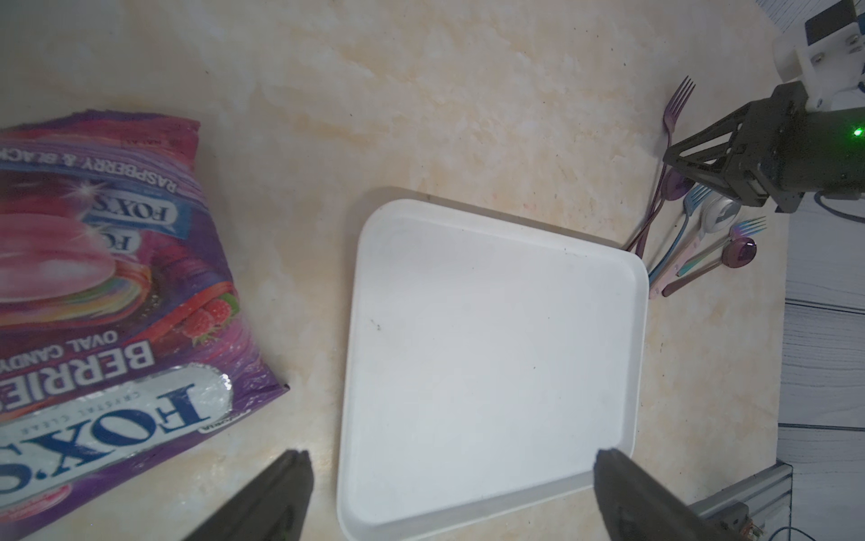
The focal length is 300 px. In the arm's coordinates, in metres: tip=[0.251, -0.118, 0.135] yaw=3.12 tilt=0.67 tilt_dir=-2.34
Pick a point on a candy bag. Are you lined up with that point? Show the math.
Candy bag: pixel (93, 281)
Where the gripper would land if lowered vertically: (356, 367)
Gap right in the image ≈ -0.114 m
Gap up in the image ≈ 0.054 m
Image right, in the arm's axes = (cos(yaw), sin(yaw)) = (cos(3.12), sin(3.12)) = (-1.000, 0.022)
Image up, in the arm's axes = (-sin(yaw), cos(yaw)) = (-0.022, -1.000)
Move = gap right * image right + gap up * image up = -0.114 * (-1.000, 0.022) + 0.054 * (-0.022, -1.000) = (0.113, -0.057) m
Goal = tip + move = (0.251, -0.118) + (0.113, -0.057) = (0.364, -0.175) m
Length of the move = sqrt(0.113^2 + (-0.057)^2) = 0.127 m
Lined up (within 0.02 m)? 0.127 >= 0.02, so no
